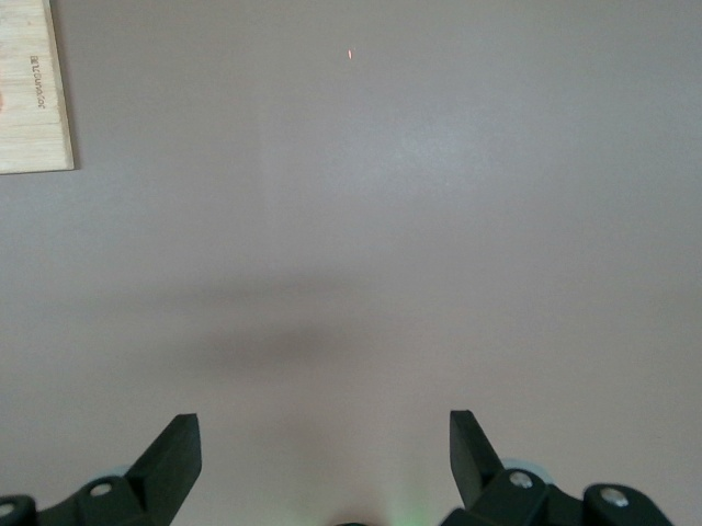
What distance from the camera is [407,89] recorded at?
60.4cm

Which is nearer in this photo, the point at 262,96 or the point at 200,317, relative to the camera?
the point at 262,96

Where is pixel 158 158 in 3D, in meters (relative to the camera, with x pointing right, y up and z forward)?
(-0.289, 0.158, 0.624)

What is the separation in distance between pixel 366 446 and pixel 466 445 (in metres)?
0.610

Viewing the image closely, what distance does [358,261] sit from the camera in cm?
64.2

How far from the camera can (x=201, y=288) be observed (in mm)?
652

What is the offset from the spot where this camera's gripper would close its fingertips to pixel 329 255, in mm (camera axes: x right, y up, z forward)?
(-26, 73, 477)

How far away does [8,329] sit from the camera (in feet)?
2.185

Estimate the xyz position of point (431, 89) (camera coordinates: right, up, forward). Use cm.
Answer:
(11.1, 25.1, 60.4)

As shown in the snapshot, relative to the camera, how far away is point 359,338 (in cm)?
65.9

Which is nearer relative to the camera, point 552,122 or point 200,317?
point 552,122

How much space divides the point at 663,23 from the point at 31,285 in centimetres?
100.5

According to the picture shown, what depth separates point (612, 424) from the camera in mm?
672

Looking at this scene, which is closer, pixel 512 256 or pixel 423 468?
pixel 512 256

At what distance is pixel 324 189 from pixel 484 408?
1.395ft

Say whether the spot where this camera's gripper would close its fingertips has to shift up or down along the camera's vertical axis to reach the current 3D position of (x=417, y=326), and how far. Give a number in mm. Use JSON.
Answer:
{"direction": "down", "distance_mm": 35}

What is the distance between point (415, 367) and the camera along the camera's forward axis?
664 millimetres

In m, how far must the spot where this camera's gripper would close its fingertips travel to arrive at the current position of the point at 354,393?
0.529

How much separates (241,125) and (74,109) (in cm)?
24.8

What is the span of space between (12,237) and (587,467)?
977mm

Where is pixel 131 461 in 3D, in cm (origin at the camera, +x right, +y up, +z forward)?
(-36.8, -32.7, 69.6)

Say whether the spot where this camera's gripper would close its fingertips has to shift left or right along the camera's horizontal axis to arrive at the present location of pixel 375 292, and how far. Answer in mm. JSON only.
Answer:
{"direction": "right", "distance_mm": 44}

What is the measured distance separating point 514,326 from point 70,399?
2.357 ft

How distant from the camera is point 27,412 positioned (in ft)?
2.250

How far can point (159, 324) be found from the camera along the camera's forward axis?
0.661 metres
